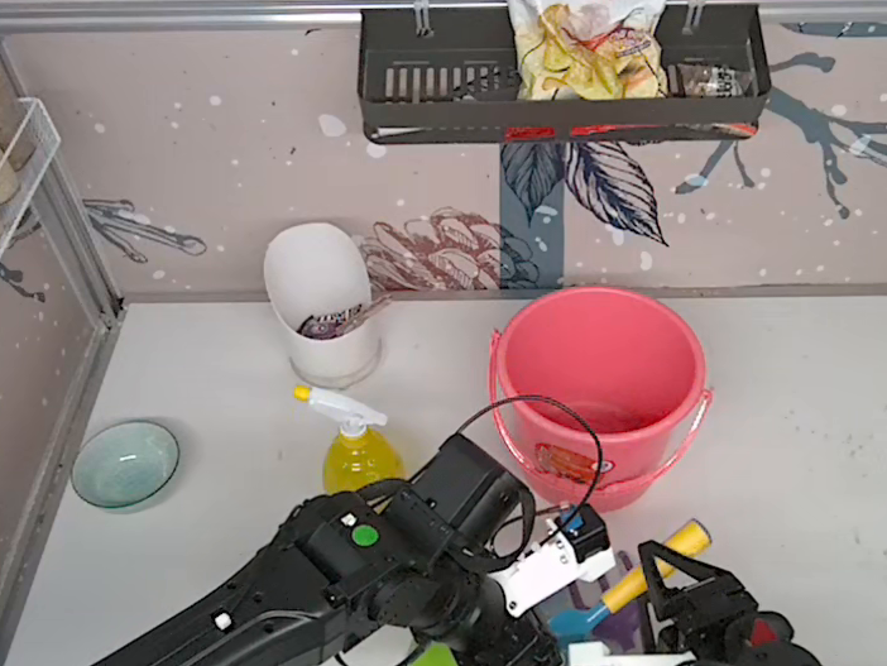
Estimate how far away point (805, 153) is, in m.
1.151
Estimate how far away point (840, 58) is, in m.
1.048
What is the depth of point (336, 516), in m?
0.551
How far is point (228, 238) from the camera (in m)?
1.213
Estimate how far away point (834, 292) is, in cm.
126.7
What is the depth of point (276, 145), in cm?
111.0
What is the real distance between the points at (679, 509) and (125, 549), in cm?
60.2
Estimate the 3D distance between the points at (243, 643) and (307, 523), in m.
0.084
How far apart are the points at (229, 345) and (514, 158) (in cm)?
44.1
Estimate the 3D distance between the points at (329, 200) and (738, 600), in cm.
75.3
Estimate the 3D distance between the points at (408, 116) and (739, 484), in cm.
54.2
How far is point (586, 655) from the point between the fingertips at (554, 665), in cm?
7.2
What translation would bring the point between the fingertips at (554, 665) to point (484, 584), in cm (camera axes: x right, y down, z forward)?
-5.5, -8.5, -8.6
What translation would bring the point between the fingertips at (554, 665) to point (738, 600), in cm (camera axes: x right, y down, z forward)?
13.0, -6.9, -6.9
